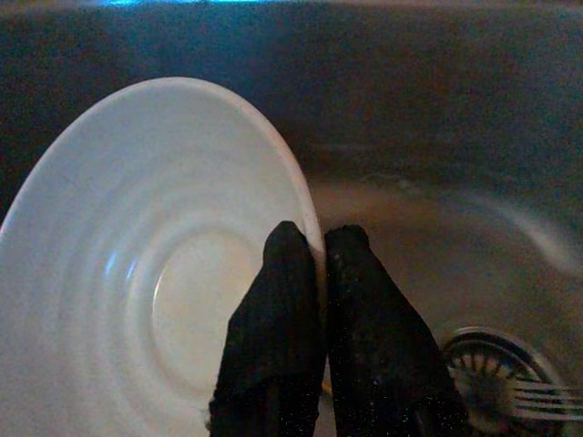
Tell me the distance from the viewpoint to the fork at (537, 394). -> 24.8 cm
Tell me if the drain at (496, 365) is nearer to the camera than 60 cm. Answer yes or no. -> yes
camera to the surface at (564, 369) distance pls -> 25.1 cm
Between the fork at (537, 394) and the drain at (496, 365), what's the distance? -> 2.8 cm
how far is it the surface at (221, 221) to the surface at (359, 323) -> 9.2 cm
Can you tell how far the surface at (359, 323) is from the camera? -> 6.3 cm
